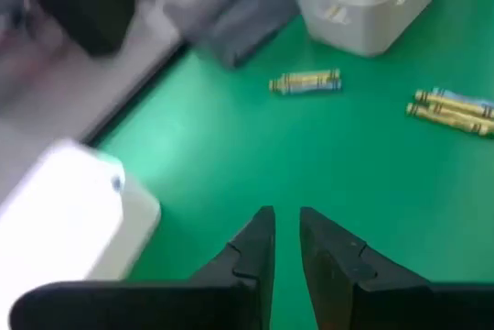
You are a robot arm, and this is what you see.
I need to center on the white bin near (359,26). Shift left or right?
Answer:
Right
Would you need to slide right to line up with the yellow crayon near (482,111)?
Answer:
Yes
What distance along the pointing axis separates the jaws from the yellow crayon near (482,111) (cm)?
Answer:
20.3 cm
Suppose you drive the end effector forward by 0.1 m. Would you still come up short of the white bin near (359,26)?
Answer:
Yes
